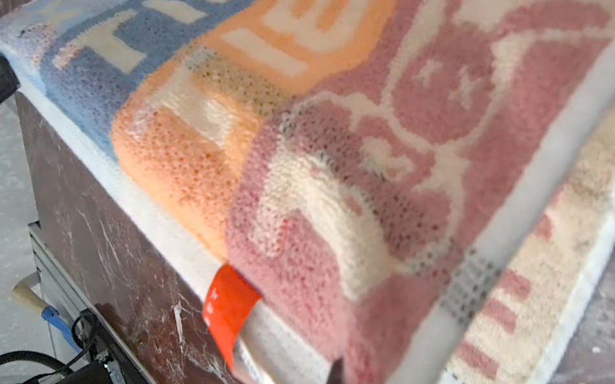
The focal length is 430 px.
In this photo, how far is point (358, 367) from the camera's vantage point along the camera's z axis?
0.09 m

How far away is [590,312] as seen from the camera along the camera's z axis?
144 millimetres

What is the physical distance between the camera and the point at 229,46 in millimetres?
156

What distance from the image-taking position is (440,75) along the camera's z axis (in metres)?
0.12

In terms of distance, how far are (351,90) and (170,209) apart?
63 mm

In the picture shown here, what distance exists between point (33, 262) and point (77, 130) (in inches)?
28.30

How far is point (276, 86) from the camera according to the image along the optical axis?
0.446 ft

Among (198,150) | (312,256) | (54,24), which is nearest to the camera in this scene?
(312,256)

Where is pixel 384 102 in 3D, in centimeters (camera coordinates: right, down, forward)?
(2.3, -2.4, 12.3)

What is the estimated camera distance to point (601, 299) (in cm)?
14.0

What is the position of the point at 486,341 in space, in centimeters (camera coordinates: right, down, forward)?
(7.1, 5.4, 17.4)

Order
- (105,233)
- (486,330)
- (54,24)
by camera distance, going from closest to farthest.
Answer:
(486,330) < (54,24) < (105,233)

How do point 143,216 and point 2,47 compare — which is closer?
point 143,216

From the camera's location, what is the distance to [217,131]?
130mm

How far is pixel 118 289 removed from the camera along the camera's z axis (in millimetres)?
510

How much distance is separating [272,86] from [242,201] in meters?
0.04

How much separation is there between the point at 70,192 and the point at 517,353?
51.7 cm

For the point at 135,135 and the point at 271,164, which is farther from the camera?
the point at 135,135

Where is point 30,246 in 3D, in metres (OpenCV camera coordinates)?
(-0.436, 0.074, 0.772)

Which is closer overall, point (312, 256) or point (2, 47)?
point (312, 256)

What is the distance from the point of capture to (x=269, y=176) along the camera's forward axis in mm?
116

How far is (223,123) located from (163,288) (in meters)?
0.32

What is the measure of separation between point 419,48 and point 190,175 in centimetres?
7.5
